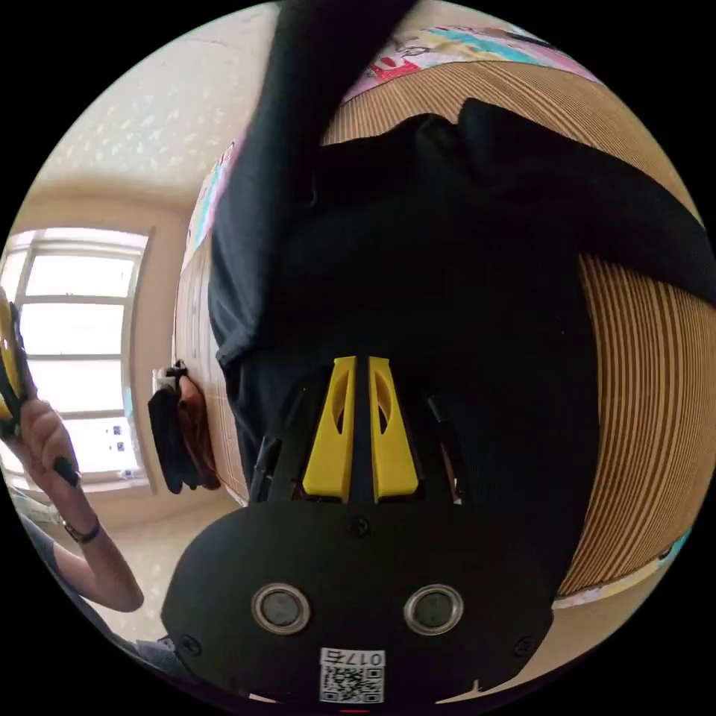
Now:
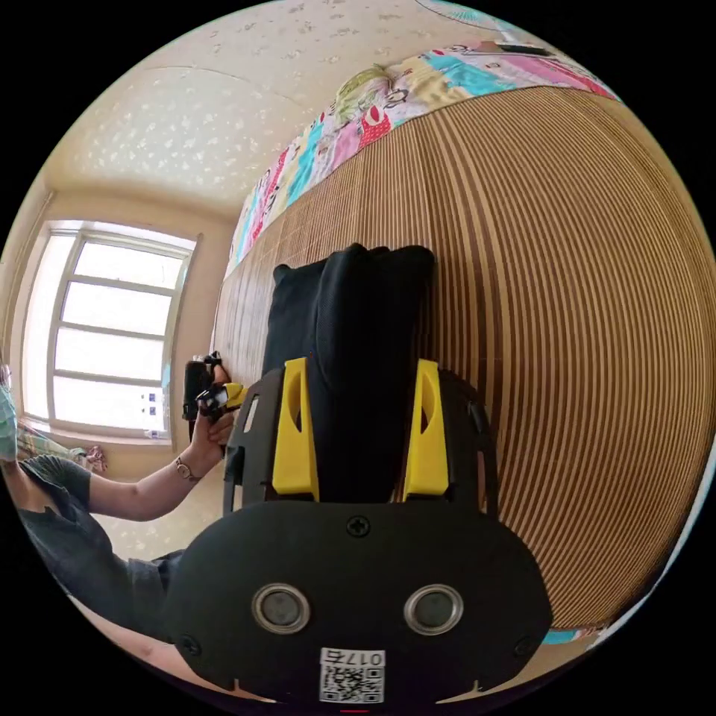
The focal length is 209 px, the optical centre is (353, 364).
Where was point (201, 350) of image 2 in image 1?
[162, 363]
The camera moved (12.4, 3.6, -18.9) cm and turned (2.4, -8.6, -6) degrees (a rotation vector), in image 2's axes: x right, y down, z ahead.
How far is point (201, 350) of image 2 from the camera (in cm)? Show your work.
Same point in image 1: (162, 363)
Lens distortion: too large to triangulate
Depth by eye ≈ 150.0 cm
